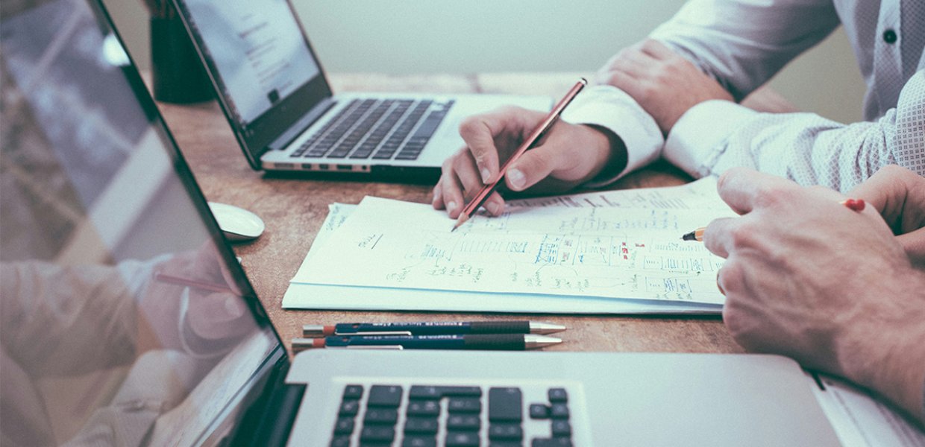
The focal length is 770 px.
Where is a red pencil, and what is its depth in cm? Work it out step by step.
Location: (519, 151)
Endpoints: (452, 229), (584, 80)
Apparent size = √((584 - 452)² + (229 - 80)²) = 199 px
Real size ≈ 14.2 cm
Distance = focal length × real size / apparent size = 770 × 14.2 / 199 = 54.9 cm
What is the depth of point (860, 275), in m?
0.38
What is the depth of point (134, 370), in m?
0.33
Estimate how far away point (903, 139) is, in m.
0.49
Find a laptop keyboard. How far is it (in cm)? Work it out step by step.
Location: (377, 130)
Endpoints: (292, 153), (451, 106)
Apparent size = √((451 - 292)² + (153 - 106)²) = 166 px
Real size ≈ 14.8 cm
Distance = focal length × real size / apparent size = 770 × 14.8 / 166 = 68.7 cm
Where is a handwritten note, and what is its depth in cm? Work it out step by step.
Location: (529, 247)
Endpoints: (307, 258), (717, 258)
Apparent size = 717 - 307 = 410 px
Real size ≈ 26.0 cm
Distance = focal length × real size / apparent size = 770 × 26.0 / 410 = 48.8 cm
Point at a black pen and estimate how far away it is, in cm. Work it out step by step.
Location: (431, 341)
Endpoints: (292, 343), (561, 341)
Apparent size = √((561 - 292)² + (343 - 341)²) = 269 px
Real size ≈ 14.0 cm
Distance = focal length × real size / apparent size = 770 × 14.0 / 269 = 40.1 cm
